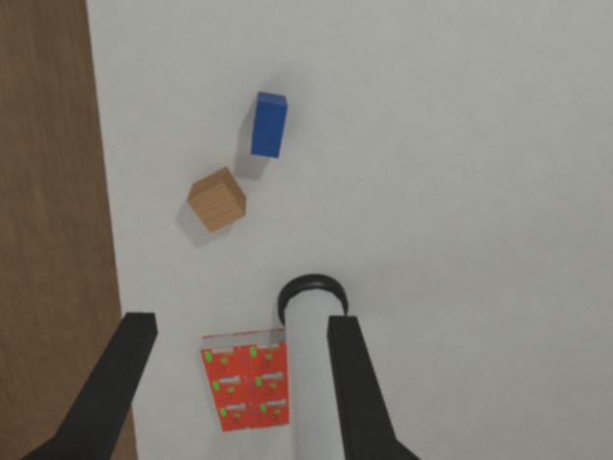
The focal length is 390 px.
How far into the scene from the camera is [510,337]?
0.583 metres

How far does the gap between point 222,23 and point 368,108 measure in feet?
0.509

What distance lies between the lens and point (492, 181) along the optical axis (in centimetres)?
44.6

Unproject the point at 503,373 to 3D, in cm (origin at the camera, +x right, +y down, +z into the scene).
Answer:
(30.3, 22.1, 62.3)

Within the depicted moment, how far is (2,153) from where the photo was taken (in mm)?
1092

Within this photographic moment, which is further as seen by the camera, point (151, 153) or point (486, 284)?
point (486, 284)

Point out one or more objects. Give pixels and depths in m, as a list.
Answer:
- book (248, 379): 0.541 m
- block (268, 125): 0.346 m
- cube (217, 199): 0.377 m

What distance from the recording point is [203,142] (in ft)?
1.274

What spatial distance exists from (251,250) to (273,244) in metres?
0.027

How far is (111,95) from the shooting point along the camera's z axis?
1.169 ft

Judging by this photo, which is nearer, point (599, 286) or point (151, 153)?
point (151, 153)

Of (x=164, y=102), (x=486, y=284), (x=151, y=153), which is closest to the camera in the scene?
(x=164, y=102)

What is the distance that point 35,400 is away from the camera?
1.635 m

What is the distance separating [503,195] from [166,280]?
406 millimetres

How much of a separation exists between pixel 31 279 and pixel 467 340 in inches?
55.33

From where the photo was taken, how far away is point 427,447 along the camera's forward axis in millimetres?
713

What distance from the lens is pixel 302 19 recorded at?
1.123 feet

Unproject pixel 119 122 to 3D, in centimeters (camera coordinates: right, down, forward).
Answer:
(-18.1, -10.4, 36.9)
